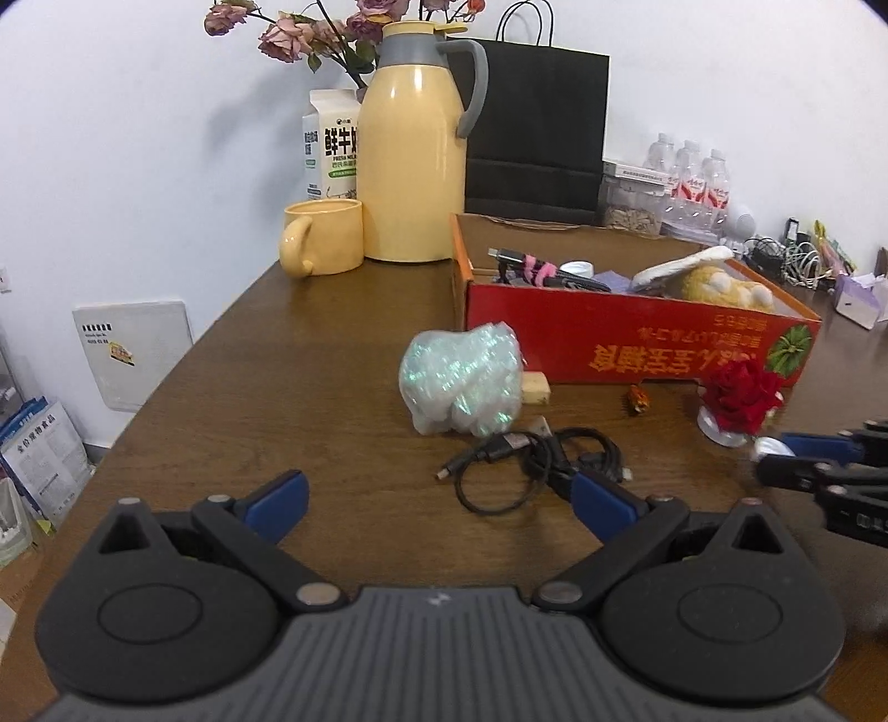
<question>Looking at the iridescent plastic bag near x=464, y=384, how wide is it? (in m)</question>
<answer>It's about 0.065 metres across.</answer>
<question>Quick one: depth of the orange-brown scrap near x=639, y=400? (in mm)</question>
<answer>It's roughly 244 millimetres from the lens.</answer>
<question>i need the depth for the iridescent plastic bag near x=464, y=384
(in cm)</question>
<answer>20.1 centimetres from the camera.</answer>
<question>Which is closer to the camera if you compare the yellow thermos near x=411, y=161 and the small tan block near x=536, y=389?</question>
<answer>The small tan block is closest.</answer>
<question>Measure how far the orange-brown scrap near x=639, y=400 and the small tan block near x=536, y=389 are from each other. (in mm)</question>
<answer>The distance is about 69 millimetres.</answer>
